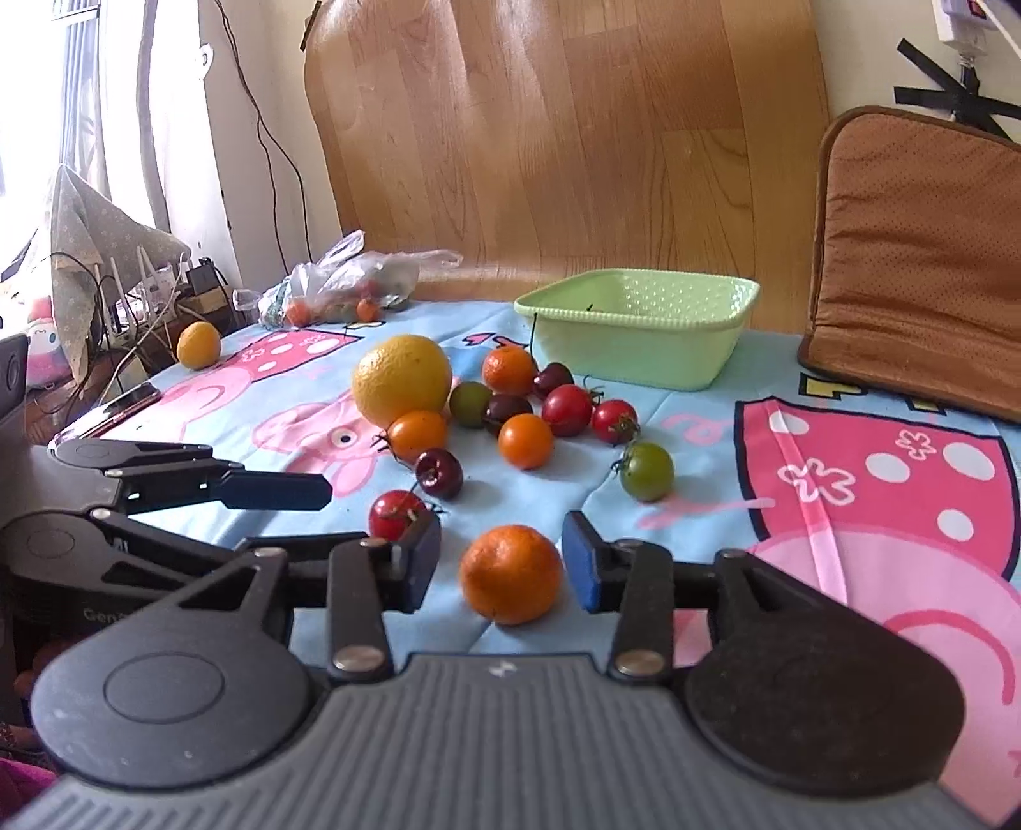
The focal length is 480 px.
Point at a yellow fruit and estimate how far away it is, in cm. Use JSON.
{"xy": [406, 376], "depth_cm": 28.2}
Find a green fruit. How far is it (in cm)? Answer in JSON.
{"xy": [469, 399], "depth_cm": 29.6}
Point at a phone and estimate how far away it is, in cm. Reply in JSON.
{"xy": [101, 419], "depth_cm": 44.0}
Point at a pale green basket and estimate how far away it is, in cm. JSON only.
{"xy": [668, 329], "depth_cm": 27.8}
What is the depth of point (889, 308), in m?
0.34
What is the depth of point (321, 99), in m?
0.65
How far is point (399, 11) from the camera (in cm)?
48.8
